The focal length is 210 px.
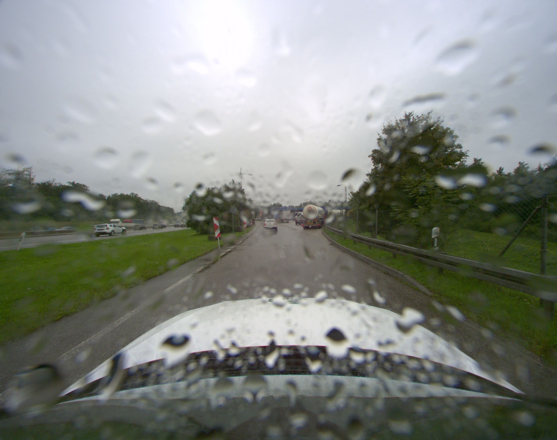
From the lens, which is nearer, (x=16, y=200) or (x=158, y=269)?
(x=158, y=269)

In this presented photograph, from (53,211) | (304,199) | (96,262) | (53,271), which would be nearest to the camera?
(53,271)

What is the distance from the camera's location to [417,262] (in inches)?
240

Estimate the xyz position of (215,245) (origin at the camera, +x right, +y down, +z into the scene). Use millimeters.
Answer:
(-3914, 1514, 12226)

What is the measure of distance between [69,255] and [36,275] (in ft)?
22.9

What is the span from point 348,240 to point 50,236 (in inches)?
1872

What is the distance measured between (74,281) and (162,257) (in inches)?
120

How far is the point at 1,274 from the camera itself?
6.73 metres

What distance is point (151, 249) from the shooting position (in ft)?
32.6

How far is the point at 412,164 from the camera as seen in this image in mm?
14302

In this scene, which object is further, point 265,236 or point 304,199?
point 304,199

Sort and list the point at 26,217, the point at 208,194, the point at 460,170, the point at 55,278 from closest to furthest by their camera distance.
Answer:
the point at 55,278 → the point at 460,170 → the point at 208,194 → the point at 26,217

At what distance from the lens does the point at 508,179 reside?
62.0 m

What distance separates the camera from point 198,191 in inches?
903

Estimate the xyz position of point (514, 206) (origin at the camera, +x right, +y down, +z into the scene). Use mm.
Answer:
(65954, -3342, 59090)

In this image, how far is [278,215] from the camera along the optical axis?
71.3 meters

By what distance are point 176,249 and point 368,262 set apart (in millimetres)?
8227

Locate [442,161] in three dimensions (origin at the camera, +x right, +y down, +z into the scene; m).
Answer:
(10.09, -3.59, 13.14)

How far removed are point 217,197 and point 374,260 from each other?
1973 cm

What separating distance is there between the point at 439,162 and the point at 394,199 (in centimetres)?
323

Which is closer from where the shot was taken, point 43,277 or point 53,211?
point 43,277

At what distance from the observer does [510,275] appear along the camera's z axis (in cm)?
2512

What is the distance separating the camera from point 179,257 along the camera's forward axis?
26.2 ft
